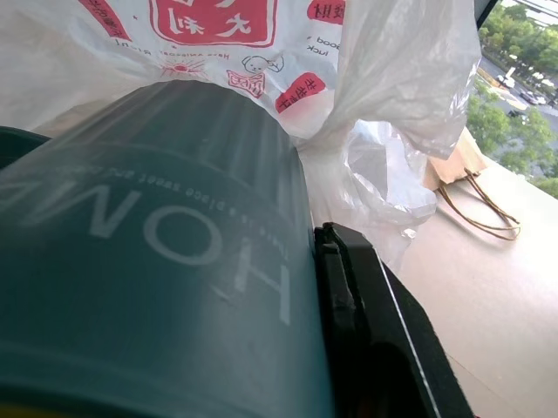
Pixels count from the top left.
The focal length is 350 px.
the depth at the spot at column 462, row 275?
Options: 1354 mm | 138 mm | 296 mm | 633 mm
296 mm
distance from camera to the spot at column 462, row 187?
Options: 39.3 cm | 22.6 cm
39.3 cm
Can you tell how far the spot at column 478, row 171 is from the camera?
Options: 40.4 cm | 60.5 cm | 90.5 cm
40.4 cm
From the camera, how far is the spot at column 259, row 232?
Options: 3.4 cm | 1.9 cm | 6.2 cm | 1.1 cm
6.2 cm
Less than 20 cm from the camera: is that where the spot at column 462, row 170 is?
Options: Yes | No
No
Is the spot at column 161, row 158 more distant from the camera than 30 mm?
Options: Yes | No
Yes
